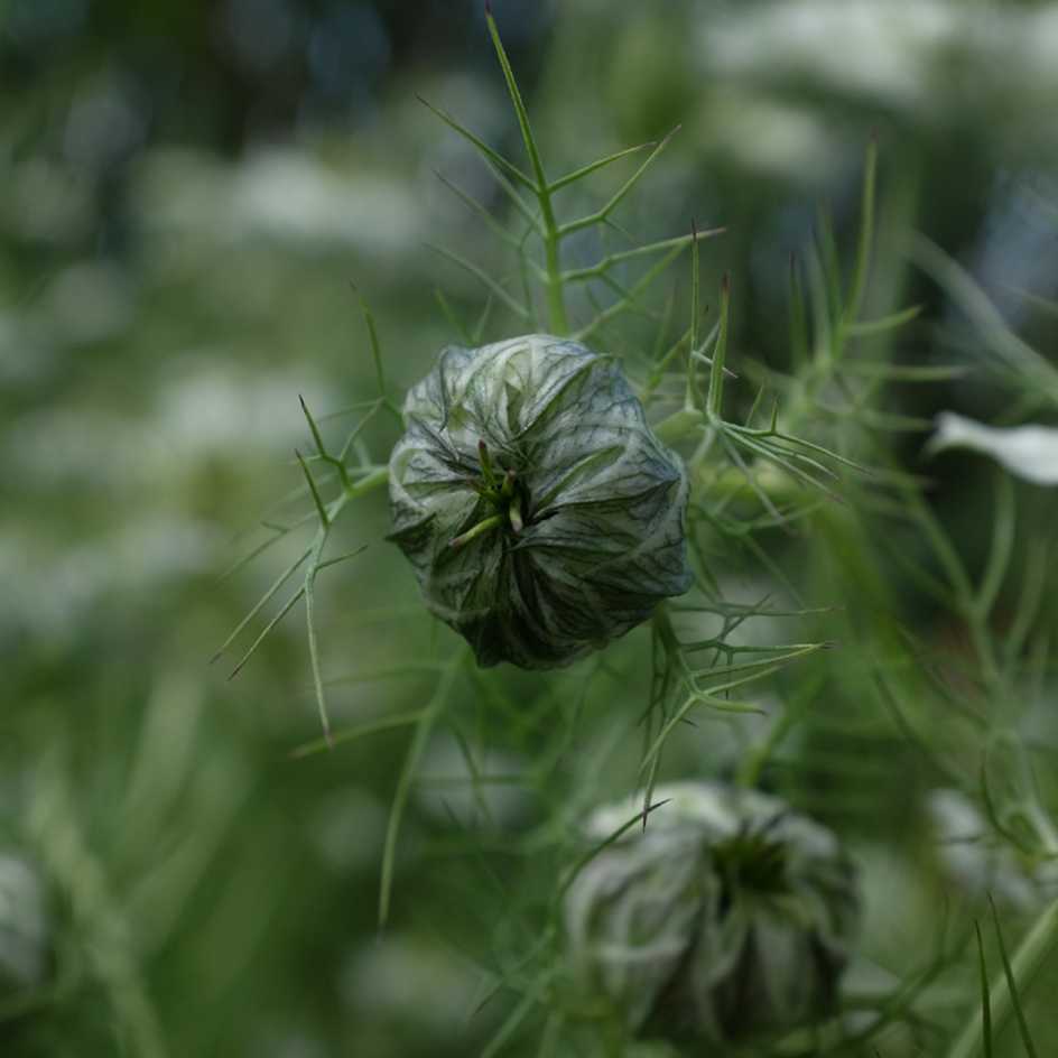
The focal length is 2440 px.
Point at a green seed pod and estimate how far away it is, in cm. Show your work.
Position in the image: (536, 500)
Edges: (480, 350), (592, 648)
Apparent size = √((592 - 480)² + (648 - 350)²) = 318 px
Real size ≈ 2.0 cm
Distance from the camera = focal length × real size / apparent size = 2440 × 2.0 / 318 = 15.3 cm
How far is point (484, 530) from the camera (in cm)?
15.2
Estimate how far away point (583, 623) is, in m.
0.15
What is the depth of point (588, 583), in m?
0.15
